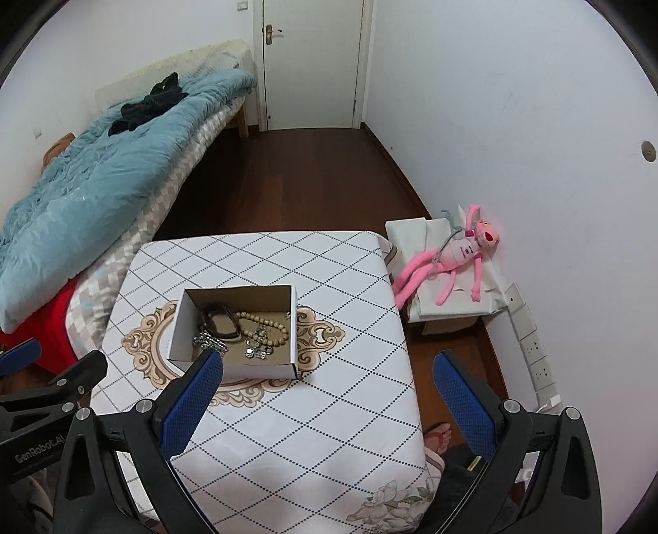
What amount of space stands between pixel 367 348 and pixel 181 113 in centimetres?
114.3

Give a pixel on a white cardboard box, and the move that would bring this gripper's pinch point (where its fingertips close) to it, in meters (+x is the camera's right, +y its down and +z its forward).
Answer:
[264,372], offset (-0.083, 0.086, 0.180)

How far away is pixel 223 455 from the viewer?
264mm

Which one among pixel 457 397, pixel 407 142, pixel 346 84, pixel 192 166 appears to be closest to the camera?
pixel 457 397

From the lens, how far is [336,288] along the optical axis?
443 mm

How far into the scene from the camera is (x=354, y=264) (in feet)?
1.565

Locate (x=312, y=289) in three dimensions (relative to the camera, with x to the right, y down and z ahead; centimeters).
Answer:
(-2.6, 1.8, 43.9)

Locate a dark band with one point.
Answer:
(220, 323)

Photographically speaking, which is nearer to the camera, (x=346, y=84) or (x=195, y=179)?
(x=195, y=179)

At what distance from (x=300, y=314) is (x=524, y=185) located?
0.700 meters

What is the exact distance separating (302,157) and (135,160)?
1.305 m

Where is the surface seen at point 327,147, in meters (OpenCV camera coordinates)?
(0.005, -1.007, 1.757)

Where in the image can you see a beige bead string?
(271,328)

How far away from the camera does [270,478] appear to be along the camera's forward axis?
252 mm

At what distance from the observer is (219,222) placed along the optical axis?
1.191 meters

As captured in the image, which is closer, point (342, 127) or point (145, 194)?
point (145, 194)

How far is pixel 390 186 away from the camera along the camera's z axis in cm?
146.1

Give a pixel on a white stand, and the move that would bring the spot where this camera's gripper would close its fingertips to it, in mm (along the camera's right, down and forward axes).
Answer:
(418,242), offset (327, -167, 734)

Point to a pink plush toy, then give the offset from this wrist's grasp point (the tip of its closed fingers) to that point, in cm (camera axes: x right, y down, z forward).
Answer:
[452,263], offset (42.1, -8.8, 65.0)

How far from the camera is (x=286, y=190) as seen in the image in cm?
137.1

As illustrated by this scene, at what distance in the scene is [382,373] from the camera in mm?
352

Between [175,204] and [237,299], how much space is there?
1.289m

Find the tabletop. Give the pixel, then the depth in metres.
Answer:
(329, 410), 0.317 metres
